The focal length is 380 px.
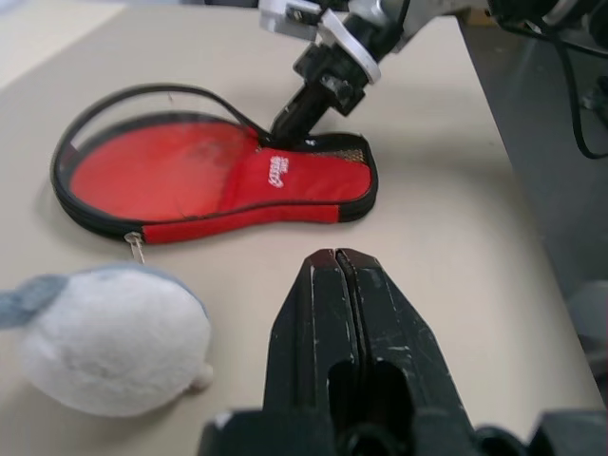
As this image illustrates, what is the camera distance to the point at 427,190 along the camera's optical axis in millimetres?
330

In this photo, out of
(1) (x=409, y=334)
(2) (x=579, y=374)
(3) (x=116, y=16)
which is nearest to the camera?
(1) (x=409, y=334)

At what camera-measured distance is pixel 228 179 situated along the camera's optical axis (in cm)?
32.2

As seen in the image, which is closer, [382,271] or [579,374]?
[382,271]

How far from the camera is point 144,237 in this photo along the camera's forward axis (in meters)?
0.276

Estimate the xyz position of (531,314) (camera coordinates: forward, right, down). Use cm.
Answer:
(24.9, 15.3, 5.8)

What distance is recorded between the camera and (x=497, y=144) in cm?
37.4

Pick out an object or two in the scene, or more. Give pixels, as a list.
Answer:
- table tennis paddle (161, 173)

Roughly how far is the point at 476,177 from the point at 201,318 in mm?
279

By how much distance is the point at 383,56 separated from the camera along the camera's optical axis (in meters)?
0.316

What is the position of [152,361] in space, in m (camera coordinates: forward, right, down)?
(0.161, -0.065, 0.057)

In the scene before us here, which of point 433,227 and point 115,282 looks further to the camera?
point 433,227

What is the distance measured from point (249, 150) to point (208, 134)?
52 millimetres

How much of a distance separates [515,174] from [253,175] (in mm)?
240

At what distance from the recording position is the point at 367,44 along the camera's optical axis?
0.986 ft

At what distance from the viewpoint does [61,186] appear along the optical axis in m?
0.309

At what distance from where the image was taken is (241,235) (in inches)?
11.50

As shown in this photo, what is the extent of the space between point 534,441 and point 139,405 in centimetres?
16.2
